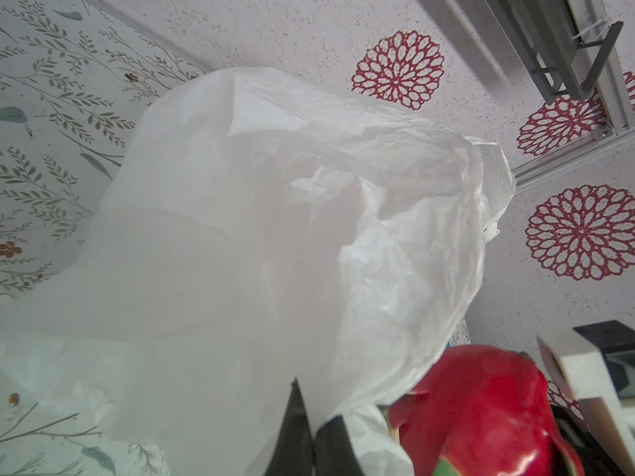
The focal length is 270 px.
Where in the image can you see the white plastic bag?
(264, 246)

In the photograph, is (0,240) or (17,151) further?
(17,151)

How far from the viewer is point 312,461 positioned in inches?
2.54

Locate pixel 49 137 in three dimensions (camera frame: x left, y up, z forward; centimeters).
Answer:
(28.2, 9.9, 27.6)

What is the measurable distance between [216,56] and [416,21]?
0.332 meters

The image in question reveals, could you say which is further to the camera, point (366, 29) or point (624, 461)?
point (366, 29)

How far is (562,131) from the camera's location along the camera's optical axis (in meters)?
0.607

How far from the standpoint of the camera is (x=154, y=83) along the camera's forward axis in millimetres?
374

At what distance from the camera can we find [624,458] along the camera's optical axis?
14.9 centimetres

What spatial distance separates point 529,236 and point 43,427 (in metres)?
0.913

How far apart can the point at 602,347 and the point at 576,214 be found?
25.67 inches

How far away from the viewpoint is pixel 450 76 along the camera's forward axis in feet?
1.631

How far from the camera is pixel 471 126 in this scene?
1.953 feet

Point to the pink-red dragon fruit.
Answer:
(484,403)

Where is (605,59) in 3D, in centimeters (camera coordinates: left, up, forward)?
(-41.7, 24.1, 39.0)

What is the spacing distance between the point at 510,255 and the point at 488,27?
519 millimetres

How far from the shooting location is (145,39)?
388 millimetres

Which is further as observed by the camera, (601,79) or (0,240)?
(601,79)

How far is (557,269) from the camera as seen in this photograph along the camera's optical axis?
2.067 feet
